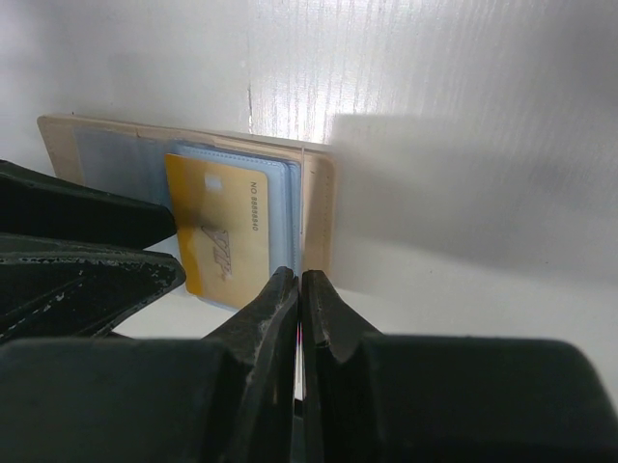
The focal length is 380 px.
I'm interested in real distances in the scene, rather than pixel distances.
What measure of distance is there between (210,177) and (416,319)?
4.79 inches

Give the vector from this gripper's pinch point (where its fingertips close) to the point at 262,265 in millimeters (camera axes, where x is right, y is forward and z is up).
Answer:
(-20, 42, 0)

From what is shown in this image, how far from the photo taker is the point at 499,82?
0.420 feet

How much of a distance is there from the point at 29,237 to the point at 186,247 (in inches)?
3.16

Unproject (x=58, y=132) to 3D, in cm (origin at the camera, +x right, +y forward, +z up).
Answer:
(-13.6, 20.6, 5.3)

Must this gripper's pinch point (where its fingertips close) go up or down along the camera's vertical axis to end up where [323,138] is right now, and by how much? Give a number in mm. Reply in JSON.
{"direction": "up", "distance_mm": 56}

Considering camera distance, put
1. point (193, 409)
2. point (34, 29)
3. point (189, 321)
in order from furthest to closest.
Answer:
point (189, 321), point (34, 29), point (193, 409)

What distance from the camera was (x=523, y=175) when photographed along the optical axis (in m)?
0.139

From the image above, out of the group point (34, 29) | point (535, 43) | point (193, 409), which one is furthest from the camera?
point (34, 29)

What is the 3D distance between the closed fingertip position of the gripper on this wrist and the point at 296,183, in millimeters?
43

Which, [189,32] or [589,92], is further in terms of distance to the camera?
[189,32]

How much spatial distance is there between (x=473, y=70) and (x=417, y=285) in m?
0.095

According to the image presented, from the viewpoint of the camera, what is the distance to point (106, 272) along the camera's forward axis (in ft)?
0.470

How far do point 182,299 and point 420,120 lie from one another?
17.8 cm

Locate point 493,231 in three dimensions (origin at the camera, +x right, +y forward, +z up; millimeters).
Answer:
(76, 153, -1)

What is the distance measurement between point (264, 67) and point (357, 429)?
0.479 ft

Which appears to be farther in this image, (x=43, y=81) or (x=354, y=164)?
(x=43, y=81)

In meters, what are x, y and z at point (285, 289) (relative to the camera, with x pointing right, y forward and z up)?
(-0.006, 0.115, -0.018)

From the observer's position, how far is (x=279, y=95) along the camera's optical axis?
156 millimetres

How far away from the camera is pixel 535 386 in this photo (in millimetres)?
31

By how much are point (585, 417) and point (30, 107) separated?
259 mm

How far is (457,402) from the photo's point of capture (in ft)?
0.100

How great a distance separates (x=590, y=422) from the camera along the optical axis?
0.030 metres

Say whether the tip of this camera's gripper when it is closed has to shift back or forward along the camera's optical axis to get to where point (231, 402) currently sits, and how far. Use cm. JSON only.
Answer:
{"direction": "back", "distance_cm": 11.2}

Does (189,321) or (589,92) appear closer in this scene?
(589,92)

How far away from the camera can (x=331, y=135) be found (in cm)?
15.7

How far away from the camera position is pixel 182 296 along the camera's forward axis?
0.239 metres
